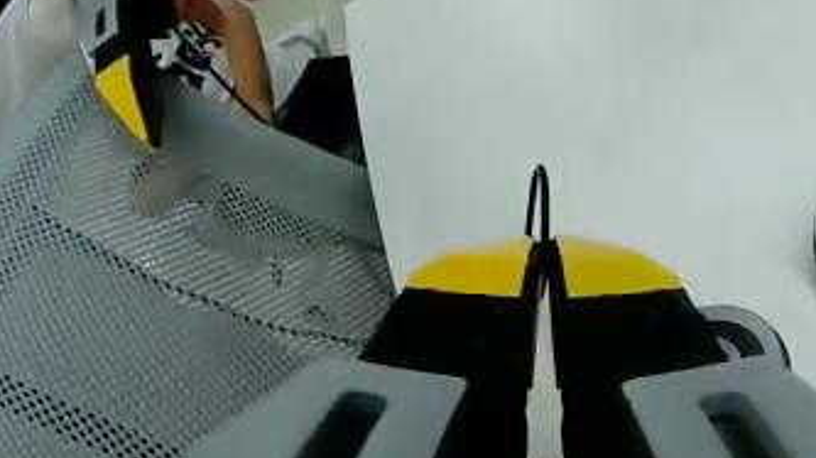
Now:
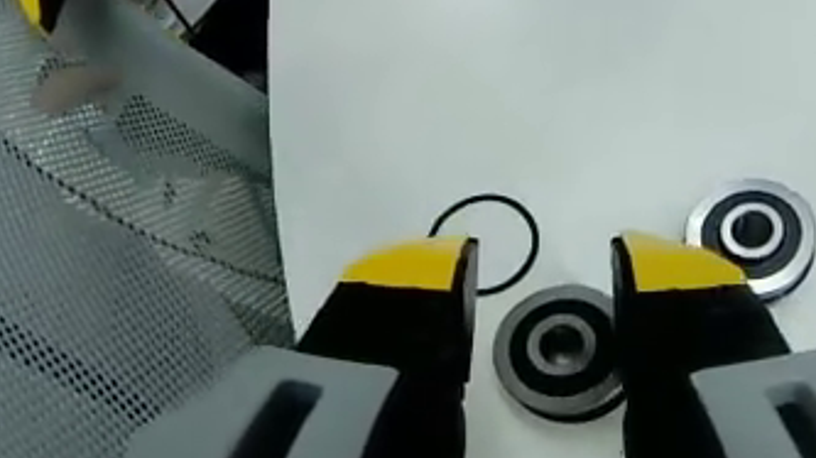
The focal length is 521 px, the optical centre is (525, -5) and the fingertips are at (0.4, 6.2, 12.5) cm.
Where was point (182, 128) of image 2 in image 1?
[283, 211]
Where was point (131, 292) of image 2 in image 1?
[246, 378]
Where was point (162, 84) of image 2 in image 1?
[255, 171]
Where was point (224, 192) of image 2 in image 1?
[336, 268]
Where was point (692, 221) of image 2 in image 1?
out of view
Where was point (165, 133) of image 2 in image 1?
[266, 218]
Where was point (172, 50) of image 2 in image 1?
[260, 136]
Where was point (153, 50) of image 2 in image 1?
[239, 139]
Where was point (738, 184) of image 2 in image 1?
out of view
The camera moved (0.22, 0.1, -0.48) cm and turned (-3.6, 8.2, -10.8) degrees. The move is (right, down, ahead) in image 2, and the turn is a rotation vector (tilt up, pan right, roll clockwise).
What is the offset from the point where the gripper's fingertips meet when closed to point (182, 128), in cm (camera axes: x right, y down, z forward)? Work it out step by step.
In image 1: (283, 211)
Lens distortion: too large to triangulate
Estimated depth ≈ 23.9 cm
Right of the camera ≈ -19.2 cm
Down from the camera ≈ 7.4 cm
From the fingertips = (right, down, depth) − fingertips = (-19.2, 7.4, 23.9) − (0.4, 6.2, 12.5) = (-19.6, 1.2, 11.4) cm
Between the fingers? no
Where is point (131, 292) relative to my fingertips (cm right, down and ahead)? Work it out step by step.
In image 1: (246, 378)
Lens distortion: too large to triangulate
Estimated depth ≈ 16.2 cm
Right of the camera ≈ -18.7 cm
Down from the camera ≈ 14.1 cm
From the fingertips = (right, down, depth) − fingertips = (-18.7, 14.1, 16.2) − (0.4, 6.2, 12.5) = (-19.1, 7.9, 3.7) cm
Between the fingers? no
